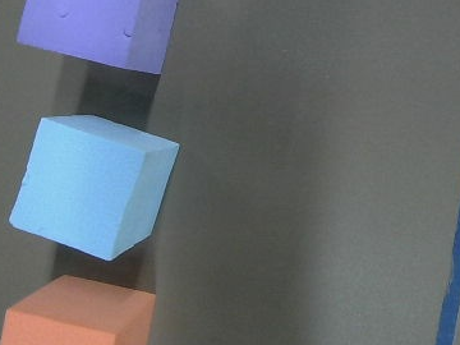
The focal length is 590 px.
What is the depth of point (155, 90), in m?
0.371
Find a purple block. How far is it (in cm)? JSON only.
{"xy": [100, 4], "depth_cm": 31.2}
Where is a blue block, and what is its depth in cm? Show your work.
Position in the image: (95, 183)
Edge pixels: (28, 164), (158, 207)
Apparent size = √((158 - 28)² + (207 - 164)²) = 137 px
Real size ≈ 7.8 cm
Distance from the camera = focal length × real size / apparent size = 590 × 7.8 / 137 = 33.6 cm
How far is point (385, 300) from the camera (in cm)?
35.9
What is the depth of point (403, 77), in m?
0.361
